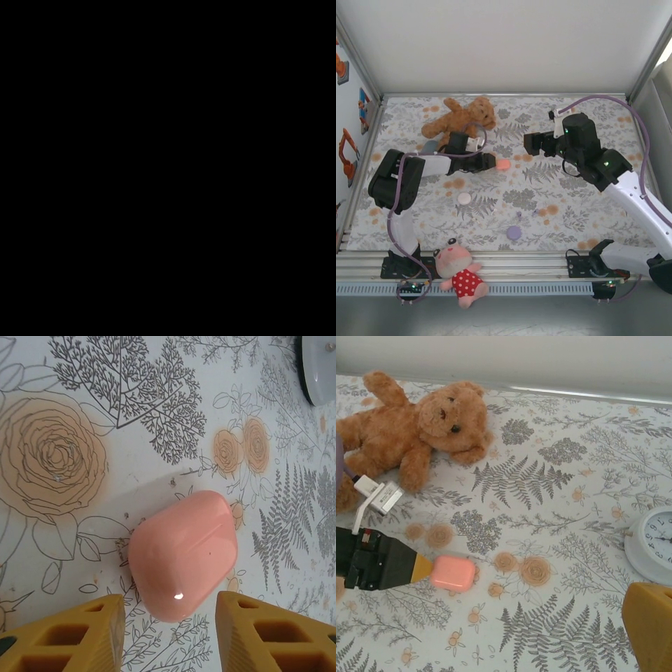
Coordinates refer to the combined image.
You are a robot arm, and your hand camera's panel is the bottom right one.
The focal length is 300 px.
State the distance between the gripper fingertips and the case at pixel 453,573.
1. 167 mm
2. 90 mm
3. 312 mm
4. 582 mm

3

